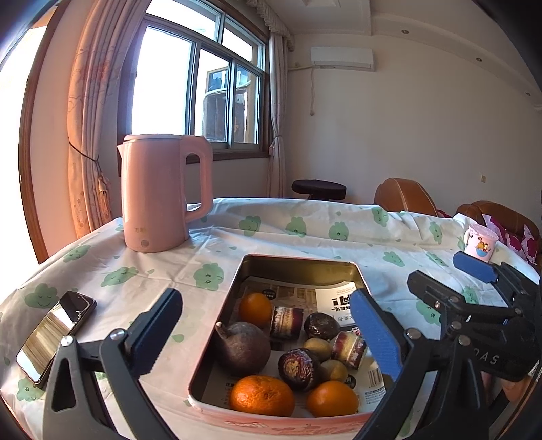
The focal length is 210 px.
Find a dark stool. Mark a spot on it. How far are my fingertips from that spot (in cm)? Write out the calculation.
Where the fingertips would meet: pixel (264, 285), depth ≈ 13.1 cm
Dark stool: pixel (318, 190), depth ≈ 200.6 cm
Forward = object depth - fingertip depth = 200.6 - 13.1 = 187.5 cm
Right of the fingertips ≈ 54.0 cm
Down from the fingertips ≈ -45.3 cm
Total distance = √(forward² + right² + down²) = √(187.5² + 54.0² + (-45.3)²) = 200.3 cm
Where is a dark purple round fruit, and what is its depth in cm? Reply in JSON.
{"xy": [322, 326], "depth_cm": 18.0}
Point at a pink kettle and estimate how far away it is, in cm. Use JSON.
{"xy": [157, 214], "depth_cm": 33.3}
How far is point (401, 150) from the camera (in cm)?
193.3
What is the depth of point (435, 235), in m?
0.394
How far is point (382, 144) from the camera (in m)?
2.013
